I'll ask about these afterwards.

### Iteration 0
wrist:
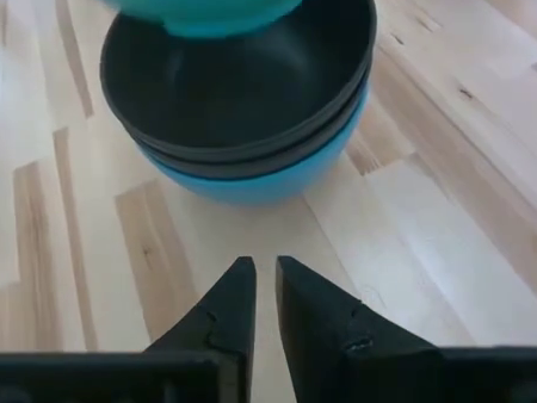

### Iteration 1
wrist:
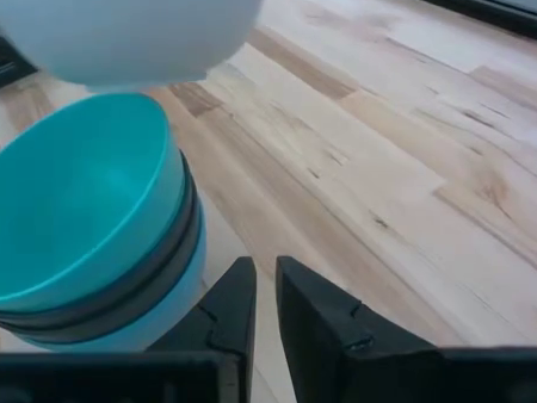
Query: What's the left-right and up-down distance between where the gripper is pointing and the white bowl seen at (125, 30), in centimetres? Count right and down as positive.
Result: (-5.3, -6.7)
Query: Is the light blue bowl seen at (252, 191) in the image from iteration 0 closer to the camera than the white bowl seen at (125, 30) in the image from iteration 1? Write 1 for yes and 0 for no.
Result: 0
